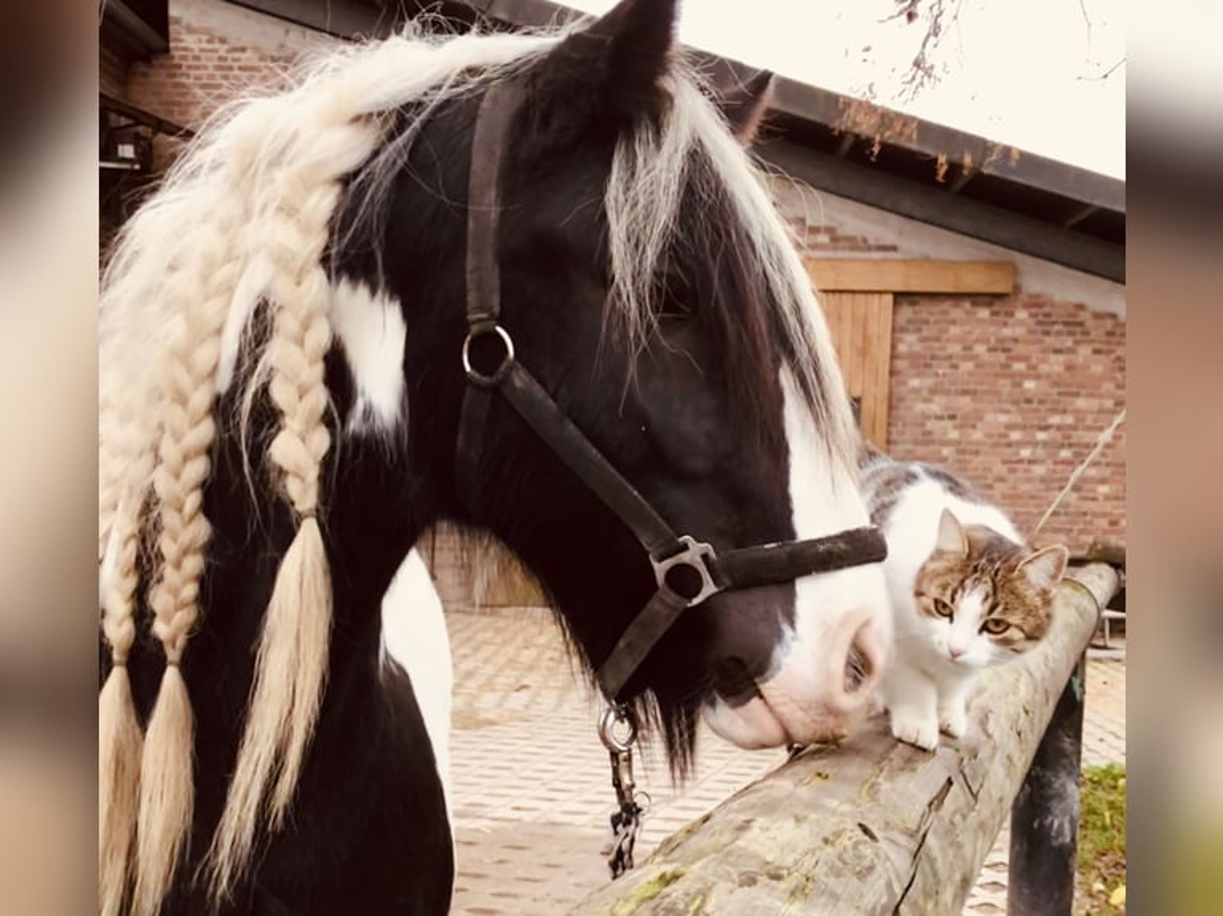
Query: Depth estimate for the hanging chain, please.
Result: 1.35 m
Query: distance from camera to the surface at x=716, y=219?
Result: 1.27 m
Query: the depth at the surface at x=482, y=308?
Result: 1.25 m
Query: Camera-to-surface at x=240, y=481 range?
Result: 1.27 m
Query: How far is it from the surface at x=482, y=308 over to the hanging chain at x=623, y=787?
Result: 0.43 m
Query: Compute the depth of the surface at x=334, y=90 in camera coordinates.
Result: 1.30 m
